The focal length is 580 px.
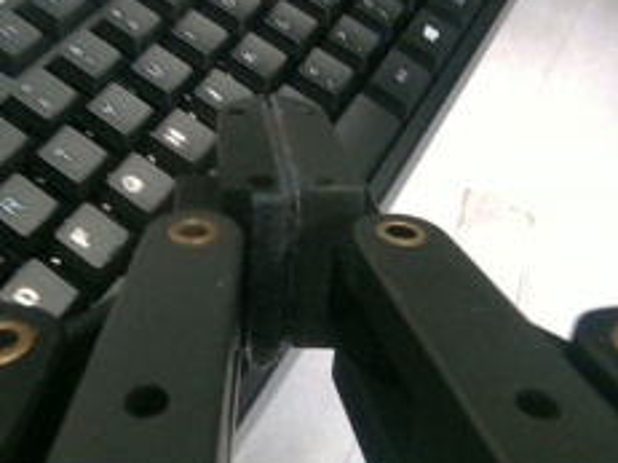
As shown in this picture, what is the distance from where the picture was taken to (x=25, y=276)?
12.7 centimetres

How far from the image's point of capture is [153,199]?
0.143 metres

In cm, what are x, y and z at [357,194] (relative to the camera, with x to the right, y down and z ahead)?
(0.7, -0.6, 8.6)

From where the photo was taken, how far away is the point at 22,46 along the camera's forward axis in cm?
15.1

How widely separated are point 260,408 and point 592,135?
0.157 meters

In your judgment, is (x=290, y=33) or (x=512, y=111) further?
(x=512, y=111)

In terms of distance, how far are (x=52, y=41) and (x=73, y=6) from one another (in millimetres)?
13

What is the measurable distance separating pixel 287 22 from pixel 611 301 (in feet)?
0.430

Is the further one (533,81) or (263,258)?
(533,81)

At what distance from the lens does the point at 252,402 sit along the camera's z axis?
0.446 feet

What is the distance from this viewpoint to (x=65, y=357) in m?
0.062

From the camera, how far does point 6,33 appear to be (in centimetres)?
15.2

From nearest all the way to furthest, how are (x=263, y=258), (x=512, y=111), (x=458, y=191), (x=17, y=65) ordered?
(x=263, y=258) → (x=17, y=65) → (x=458, y=191) → (x=512, y=111)

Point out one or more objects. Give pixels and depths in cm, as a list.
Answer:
- keyboard [60,148]: 14.2 cm

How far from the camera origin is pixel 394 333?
69 millimetres

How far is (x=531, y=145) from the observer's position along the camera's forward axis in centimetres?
21.4

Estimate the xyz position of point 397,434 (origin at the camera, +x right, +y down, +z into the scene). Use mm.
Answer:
(10, 24, 73)

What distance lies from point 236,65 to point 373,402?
11.9 centimetres
